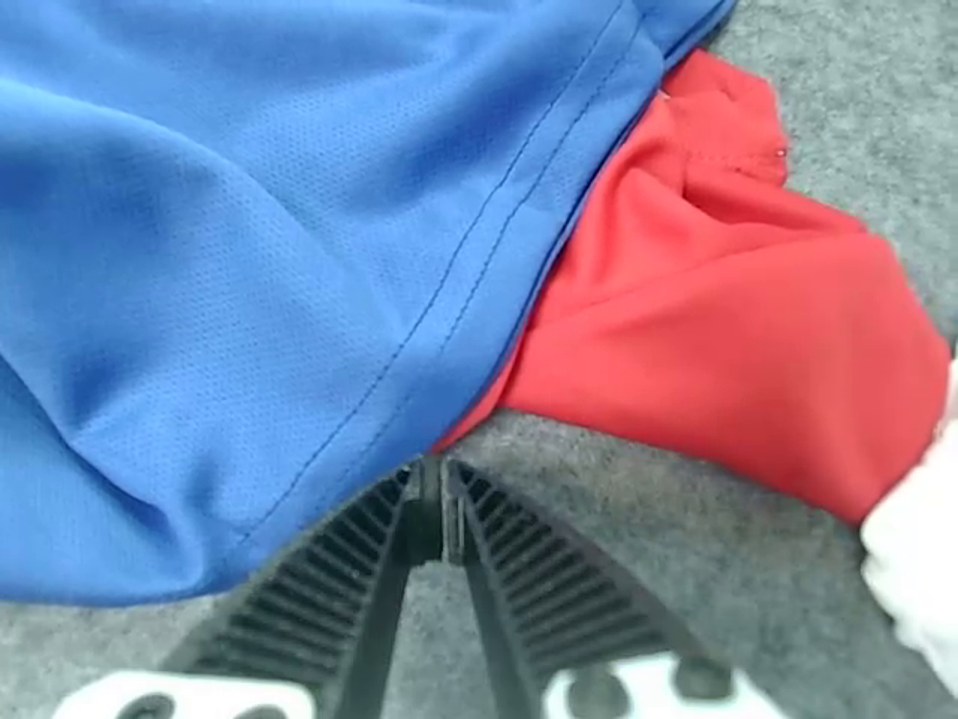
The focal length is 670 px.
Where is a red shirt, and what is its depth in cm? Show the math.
Location: (719, 345)
Endpoints: (567, 245), (918, 459)
Apparent span = sqrt((918 - 567)**2 + (459 - 245)**2) = 411 px
Physical span ~ 8.9 cm
Distance from the camera = focal length * physical span / apparent span = 670 * 8.9 / 411 = 14.5 cm
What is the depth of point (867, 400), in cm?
14.5
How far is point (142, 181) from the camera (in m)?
0.129
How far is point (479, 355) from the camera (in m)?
0.132
